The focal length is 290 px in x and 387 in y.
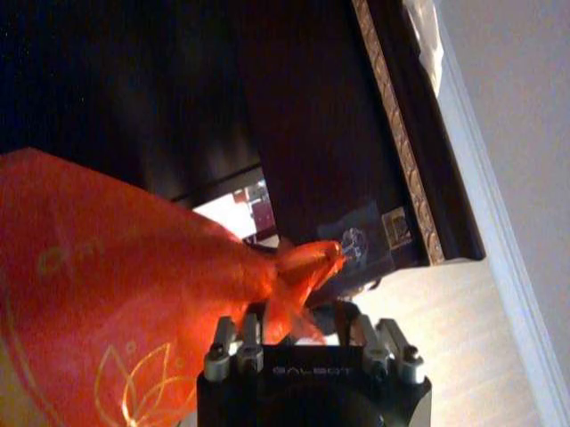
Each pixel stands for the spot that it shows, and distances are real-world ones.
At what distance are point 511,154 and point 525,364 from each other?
1.33 metres

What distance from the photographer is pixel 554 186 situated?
2177 mm

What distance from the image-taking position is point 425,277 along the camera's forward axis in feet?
8.11

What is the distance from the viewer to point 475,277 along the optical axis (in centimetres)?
248.2

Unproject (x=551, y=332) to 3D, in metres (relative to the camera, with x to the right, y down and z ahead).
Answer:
(2.149, 0.713, 2.357)

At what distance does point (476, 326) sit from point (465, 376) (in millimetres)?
325

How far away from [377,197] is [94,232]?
245 millimetres

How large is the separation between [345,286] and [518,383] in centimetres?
293.8

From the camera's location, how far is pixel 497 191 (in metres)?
2.58

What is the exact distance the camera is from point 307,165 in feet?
0.96

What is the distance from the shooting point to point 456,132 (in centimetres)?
279.4

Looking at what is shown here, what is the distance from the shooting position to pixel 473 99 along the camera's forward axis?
265.1 cm

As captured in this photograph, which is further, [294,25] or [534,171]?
[534,171]

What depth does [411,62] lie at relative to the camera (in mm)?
283

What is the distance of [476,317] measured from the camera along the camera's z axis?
7.993ft

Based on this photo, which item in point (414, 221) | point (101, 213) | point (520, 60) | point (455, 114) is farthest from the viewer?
point (455, 114)

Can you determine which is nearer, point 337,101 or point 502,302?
point 337,101

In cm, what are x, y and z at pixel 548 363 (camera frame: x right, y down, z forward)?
(207.1, 88.3, 230.3)

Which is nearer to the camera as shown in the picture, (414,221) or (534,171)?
(414,221)

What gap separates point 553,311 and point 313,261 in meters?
3.00

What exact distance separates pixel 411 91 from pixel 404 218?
94mm

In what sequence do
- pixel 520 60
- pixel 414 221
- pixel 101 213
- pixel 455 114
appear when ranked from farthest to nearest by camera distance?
pixel 455 114 > pixel 520 60 > pixel 414 221 > pixel 101 213

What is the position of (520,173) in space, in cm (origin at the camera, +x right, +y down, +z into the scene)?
(191.6, -26.4, 238.0)
